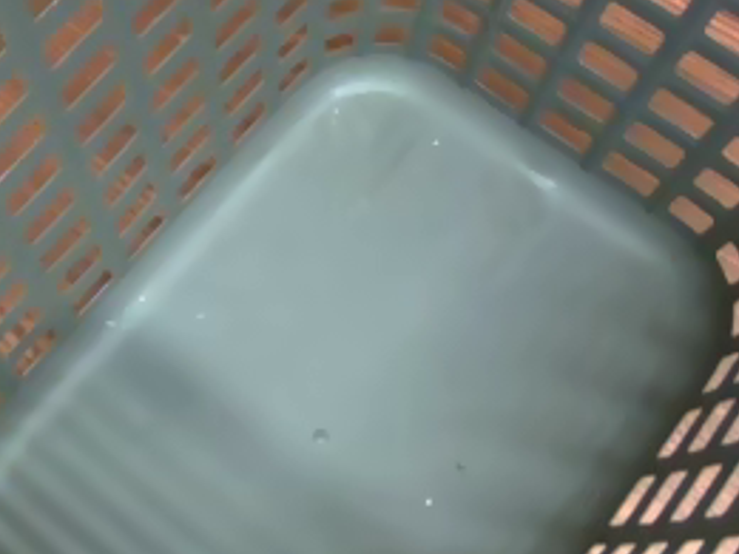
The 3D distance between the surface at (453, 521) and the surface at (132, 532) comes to 5.0 inches.
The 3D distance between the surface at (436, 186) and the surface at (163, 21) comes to 6.5 inches.
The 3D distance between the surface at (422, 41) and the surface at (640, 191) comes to 4.4 inches.
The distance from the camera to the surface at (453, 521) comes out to 14.5 inches.
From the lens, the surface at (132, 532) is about 13.7 inches away.
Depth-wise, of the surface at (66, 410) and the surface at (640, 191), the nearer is the surface at (66, 410).
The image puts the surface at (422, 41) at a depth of 16.3 inches.
